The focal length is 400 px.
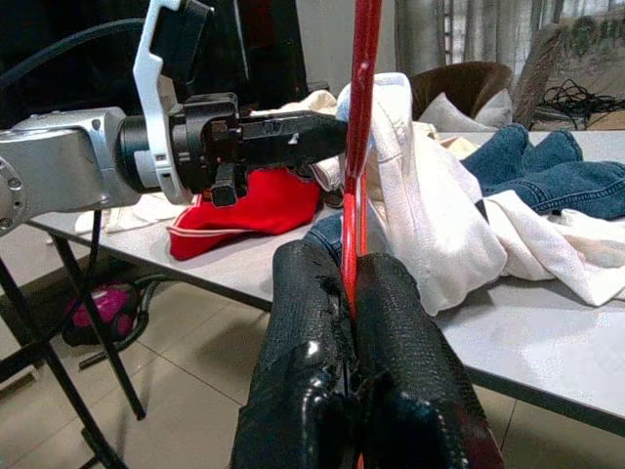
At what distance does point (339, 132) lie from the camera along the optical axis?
0.838 feet

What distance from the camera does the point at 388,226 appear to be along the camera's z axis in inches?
10.02

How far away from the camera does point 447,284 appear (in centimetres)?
28.2

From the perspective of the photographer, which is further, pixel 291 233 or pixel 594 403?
pixel 291 233

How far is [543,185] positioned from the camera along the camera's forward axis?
39.2 cm

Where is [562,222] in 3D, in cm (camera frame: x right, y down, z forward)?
(23.4, -0.8, 36.8)

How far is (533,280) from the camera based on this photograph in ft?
1.087

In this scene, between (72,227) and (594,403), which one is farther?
(72,227)

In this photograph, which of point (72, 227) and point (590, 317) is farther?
point (72, 227)

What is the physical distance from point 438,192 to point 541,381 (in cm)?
13.7

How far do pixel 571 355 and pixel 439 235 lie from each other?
115 mm

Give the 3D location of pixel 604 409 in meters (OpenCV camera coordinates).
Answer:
(0.165, 0.101, 0.224)

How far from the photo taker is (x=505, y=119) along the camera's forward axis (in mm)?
1299

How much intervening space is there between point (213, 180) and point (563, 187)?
0.342 meters

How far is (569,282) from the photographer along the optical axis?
0.312 m

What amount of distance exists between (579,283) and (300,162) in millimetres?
237

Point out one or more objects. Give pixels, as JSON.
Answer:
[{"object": "red plastic hanger", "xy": [363, 117]}]

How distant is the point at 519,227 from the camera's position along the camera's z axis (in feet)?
1.034
